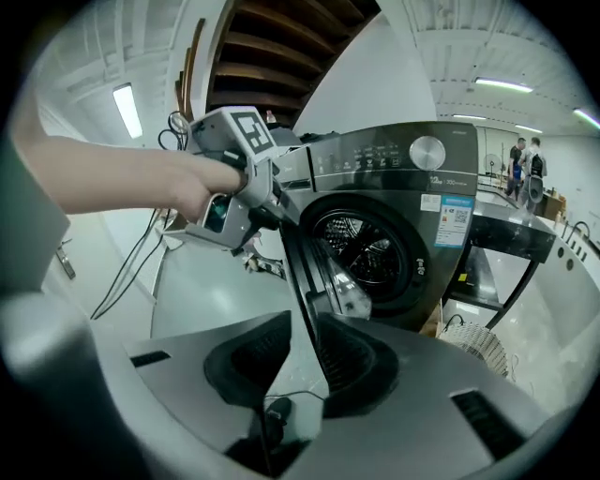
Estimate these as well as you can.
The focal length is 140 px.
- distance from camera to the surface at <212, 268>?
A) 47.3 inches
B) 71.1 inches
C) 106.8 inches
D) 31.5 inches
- B
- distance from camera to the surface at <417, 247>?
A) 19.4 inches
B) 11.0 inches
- B
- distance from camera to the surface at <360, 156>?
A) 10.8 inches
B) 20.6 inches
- A
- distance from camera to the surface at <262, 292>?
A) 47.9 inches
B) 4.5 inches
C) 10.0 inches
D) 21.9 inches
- A
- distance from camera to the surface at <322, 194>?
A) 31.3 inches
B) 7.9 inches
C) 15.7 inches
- C
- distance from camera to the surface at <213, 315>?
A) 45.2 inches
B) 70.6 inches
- A
